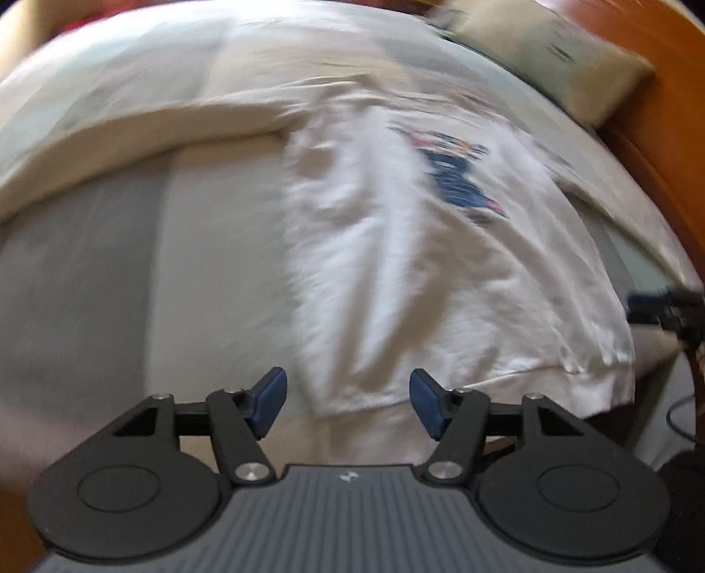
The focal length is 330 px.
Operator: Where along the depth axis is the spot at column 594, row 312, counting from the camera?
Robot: About 317 mm.
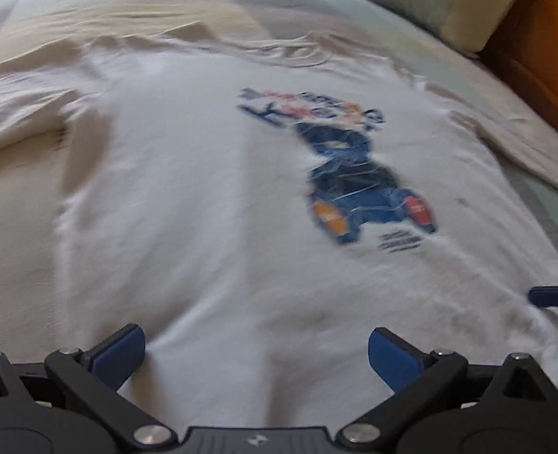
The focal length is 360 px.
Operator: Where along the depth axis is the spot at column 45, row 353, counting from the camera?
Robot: About 123 mm.
